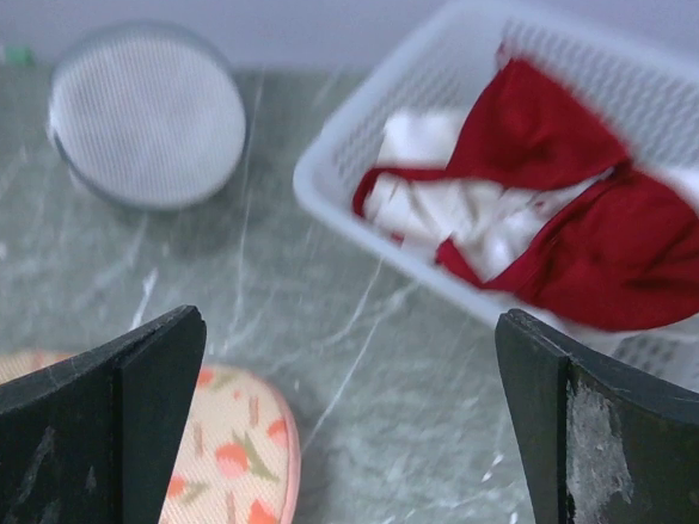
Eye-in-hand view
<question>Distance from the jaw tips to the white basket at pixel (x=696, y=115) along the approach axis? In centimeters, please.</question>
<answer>26.3 cm</answer>
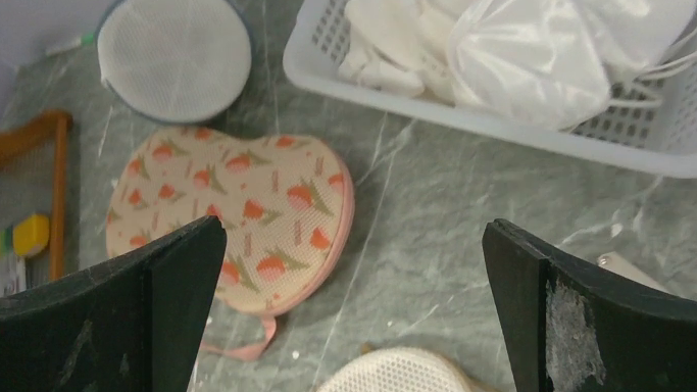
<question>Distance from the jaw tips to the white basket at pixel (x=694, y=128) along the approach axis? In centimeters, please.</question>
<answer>13.2 cm</answer>
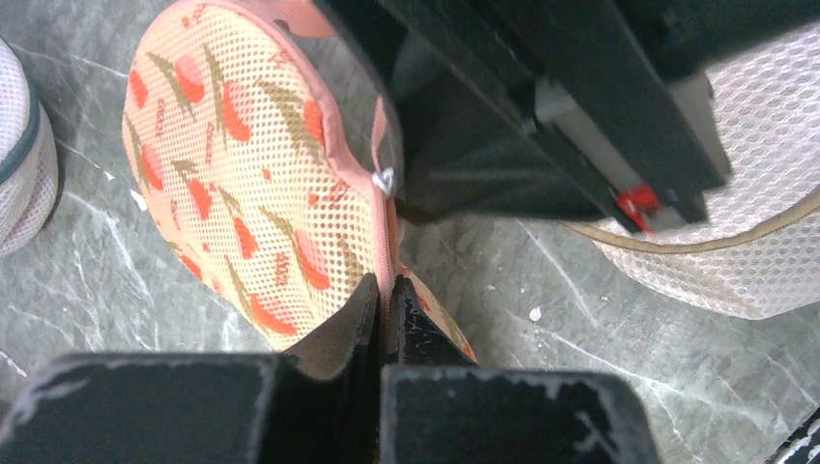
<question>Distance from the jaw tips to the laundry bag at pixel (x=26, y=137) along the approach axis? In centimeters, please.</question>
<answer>14.1 cm</answer>
